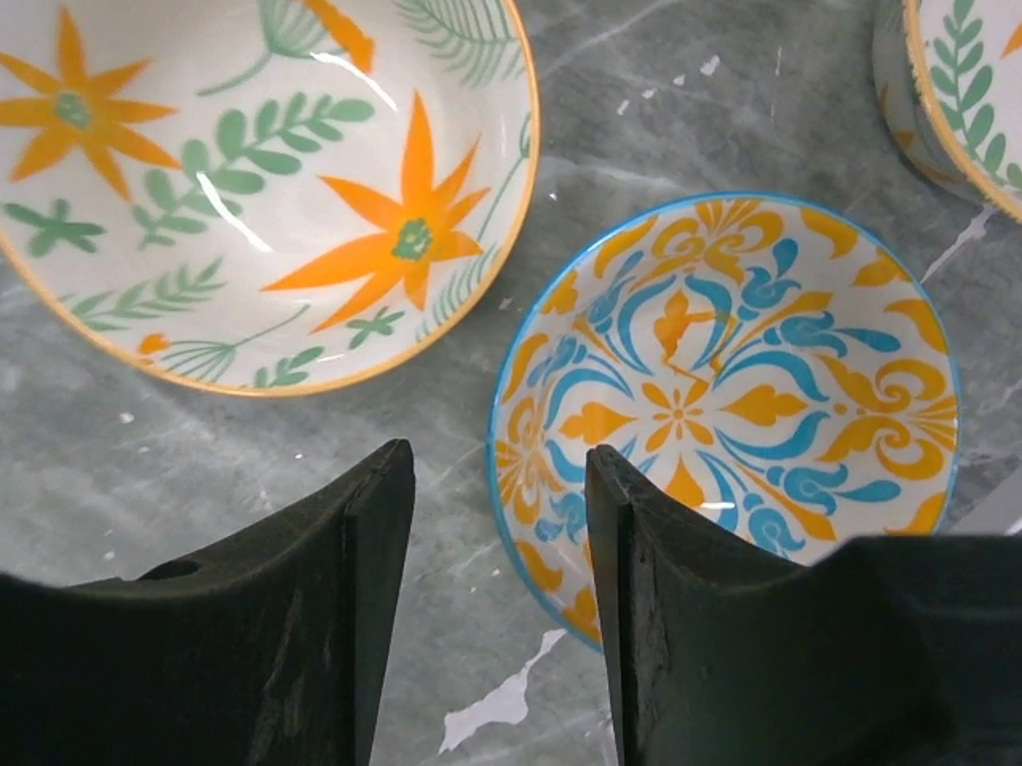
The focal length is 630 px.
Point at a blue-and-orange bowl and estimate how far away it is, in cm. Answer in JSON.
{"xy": [767, 383], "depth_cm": 19.5}
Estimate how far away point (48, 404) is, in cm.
18.7
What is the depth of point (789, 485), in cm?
19.2
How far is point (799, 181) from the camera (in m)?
0.201
